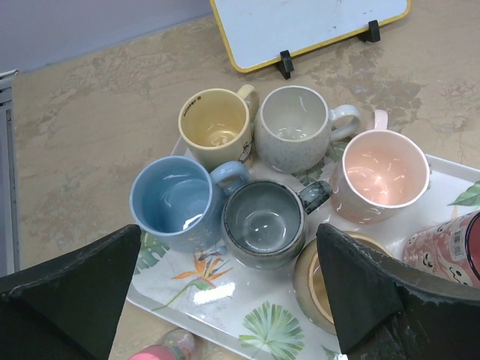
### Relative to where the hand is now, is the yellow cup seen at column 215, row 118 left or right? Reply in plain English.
From the hand's current position, the yellow cup seen at column 215, row 118 is to the left.

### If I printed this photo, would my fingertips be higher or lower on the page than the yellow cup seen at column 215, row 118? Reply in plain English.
The fingertips are lower in the photo.

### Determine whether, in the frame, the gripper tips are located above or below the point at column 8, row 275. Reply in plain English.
The gripper tips appear above the point at column 8, row 275 in the frame.

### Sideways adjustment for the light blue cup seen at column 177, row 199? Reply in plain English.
Seen from the wrist camera, the light blue cup seen at column 177, row 199 is offset from the fingertips by 3.0in left.

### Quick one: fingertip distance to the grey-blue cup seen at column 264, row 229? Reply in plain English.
The separation between the fingertips and the grey-blue cup seen at column 264, row 229 measures 8.5in.

